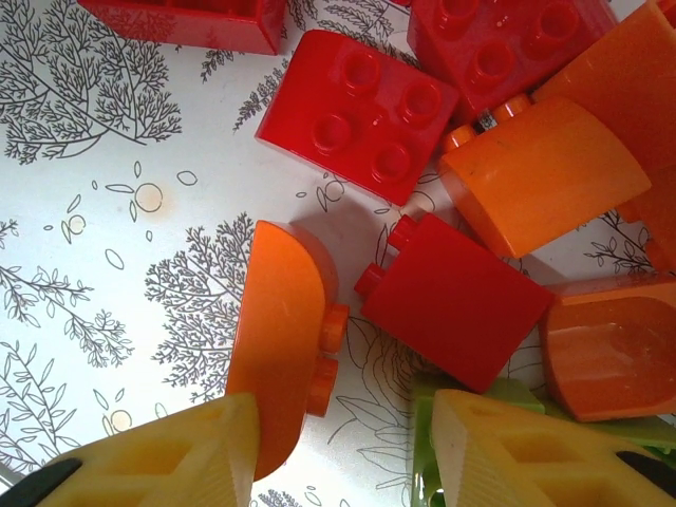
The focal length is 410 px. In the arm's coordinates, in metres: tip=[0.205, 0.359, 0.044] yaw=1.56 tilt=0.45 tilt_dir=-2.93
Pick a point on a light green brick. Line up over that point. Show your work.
Light green brick: at (423, 454)
Going straight down, the gripper lands at: (355, 371)
Error right in the image ≈ 0.018 m
Error up in the image ≈ -0.015 m
Image right, in the arm's axes = (cos(yaw), sin(yaw)) = (cos(1.56), sin(1.56)) = (0.011, 1.000)
Image up, in the arm's axes = (-sin(yaw), cos(yaw)) = (-1.000, 0.011)
Move = error right × image right + error up × image up = 0.018 × (0.011, 1.000) + (-0.015) × (-1.000, 0.011) = (0.015, 0.018) m
Target = tip + move = (0.205, 0.359) + (0.015, 0.018) = (0.220, 0.377) m
Length of the move = √(0.015² + 0.018²) = 0.023 m
Already lined up (within 0.02 m)? 0.023 ≥ 0.02, so no
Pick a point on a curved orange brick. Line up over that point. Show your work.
Curved orange brick: at (280, 338)
Going straight down, the gripper lands at: (355, 371)
Error right in the image ≈ -0.014 m
Error up in the image ≈ 0.017 m
Image right, in the arm's axes = (cos(yaw), sin(yaw)) = (cos(1.56), sin(1.56)) = (0.011, 1.000)
Image up, in the arm's axes = (-sin(yaw), cos(yaw)) = (-1.000, 0.011)
Move = error right × image right + error up × image up = -0.014 × (0.011, 1.000) + 0.017 × (-1.000, 0.011) = (-0.017, -0.014) m
Target = tip + move = (0.205, 0.359) + (-0.017, -0.014) = (0.188, 0.345) m
Length of the move = √((-0.017)² + (-0.014)²) = 0.022 m
Already lined up (within 0.02 m)? 0.022 ≥ 0.02, so no
